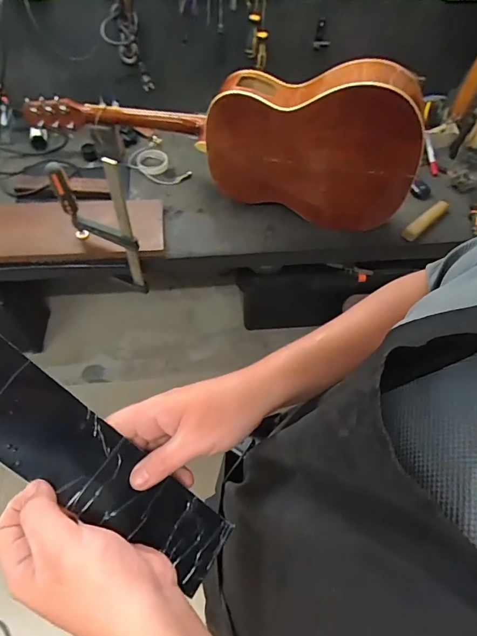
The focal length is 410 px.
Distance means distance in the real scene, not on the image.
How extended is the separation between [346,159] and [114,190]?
487 mm

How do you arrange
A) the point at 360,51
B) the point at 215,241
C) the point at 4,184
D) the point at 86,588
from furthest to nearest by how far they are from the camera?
1. the point at 360,51
2. the point at 4,184
3. the point at 215,241
4. the point at 86,588

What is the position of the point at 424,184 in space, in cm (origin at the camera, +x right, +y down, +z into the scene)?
(52.9, -38.0, 117.3)

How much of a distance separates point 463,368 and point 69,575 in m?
0.274

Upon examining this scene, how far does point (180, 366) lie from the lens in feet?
5.655

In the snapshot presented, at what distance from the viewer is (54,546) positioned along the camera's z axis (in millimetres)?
271

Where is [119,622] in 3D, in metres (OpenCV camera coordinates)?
(-0.075, 0.191, 0.259)

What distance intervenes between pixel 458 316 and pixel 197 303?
155.7 centimetres

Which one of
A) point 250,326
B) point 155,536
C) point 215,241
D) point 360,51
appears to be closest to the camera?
point 155,536

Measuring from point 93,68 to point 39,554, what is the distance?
1.290m

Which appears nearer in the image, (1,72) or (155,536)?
(155,536)

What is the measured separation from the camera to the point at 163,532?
0.365 metres

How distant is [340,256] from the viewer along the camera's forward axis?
107.1 cm

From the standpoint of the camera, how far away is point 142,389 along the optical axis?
164.3cm

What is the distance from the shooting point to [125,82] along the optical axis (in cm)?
123.6

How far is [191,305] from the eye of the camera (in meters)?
1.782

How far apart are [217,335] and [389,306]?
1.345m

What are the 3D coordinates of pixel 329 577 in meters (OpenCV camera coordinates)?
(0.051, 0.145, 0.230)

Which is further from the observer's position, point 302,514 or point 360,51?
point 360,51

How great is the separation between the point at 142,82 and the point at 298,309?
0.943 meters

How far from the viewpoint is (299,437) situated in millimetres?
310

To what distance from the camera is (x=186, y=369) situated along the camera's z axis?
5.526ft

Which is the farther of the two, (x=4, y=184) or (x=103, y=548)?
(x=4, y=184)
